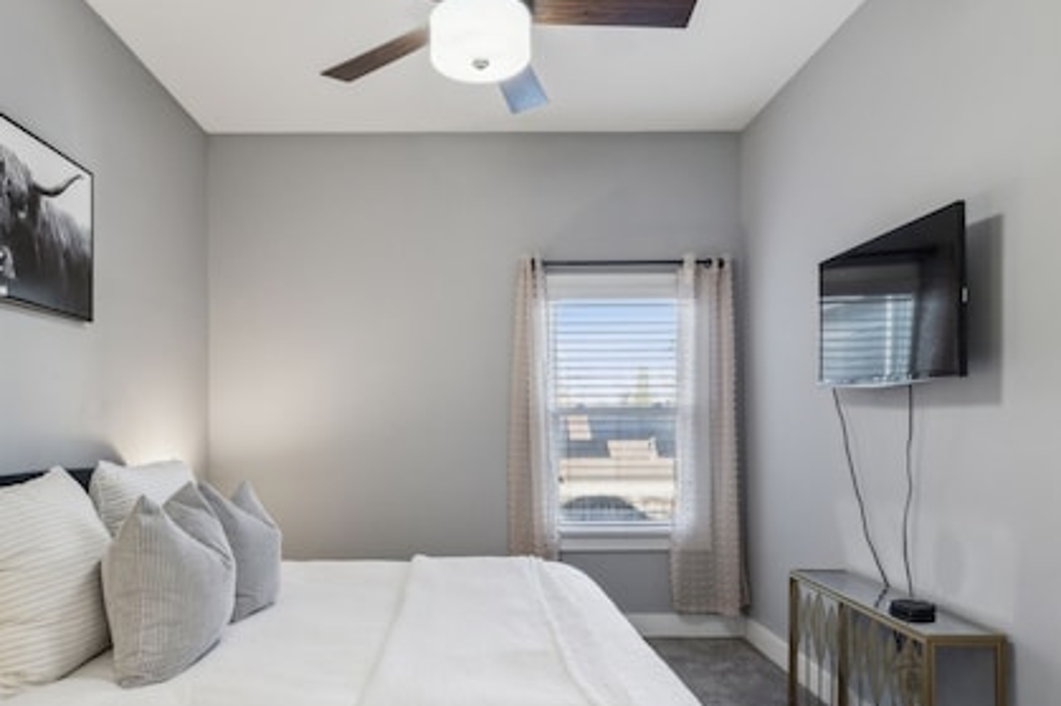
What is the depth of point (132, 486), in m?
2.157
